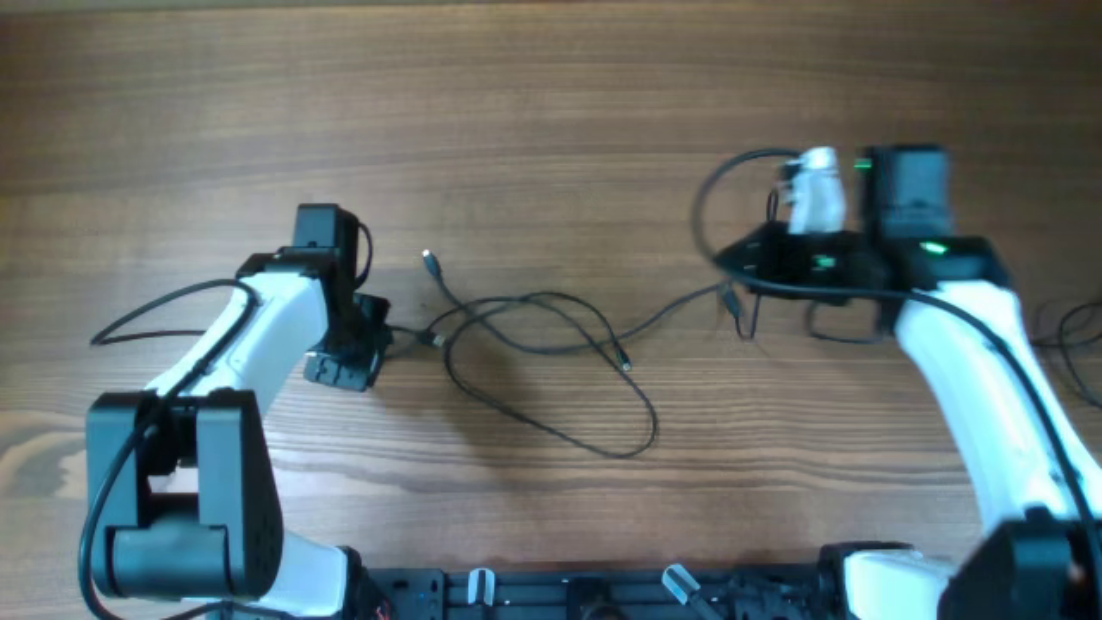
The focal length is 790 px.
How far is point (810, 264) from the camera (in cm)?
68.2
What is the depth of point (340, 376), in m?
0.802
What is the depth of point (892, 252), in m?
0.570
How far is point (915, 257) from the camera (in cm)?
54.9
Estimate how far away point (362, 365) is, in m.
0.805
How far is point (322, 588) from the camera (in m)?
0.644
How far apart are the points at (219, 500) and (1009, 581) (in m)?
0.426
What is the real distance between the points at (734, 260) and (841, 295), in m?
0.130
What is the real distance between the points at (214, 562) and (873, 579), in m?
0.492
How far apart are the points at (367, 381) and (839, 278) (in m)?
0.465
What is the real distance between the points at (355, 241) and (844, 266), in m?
0.446
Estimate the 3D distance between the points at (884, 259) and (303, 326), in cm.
43.4
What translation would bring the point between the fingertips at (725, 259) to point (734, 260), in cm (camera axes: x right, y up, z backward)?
0.6, -0.3, 1.3
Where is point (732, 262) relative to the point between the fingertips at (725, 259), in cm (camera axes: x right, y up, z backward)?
0.3, -0.5, 1.8
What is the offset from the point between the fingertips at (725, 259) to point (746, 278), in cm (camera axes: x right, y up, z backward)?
1.0, -2.1, 4.2
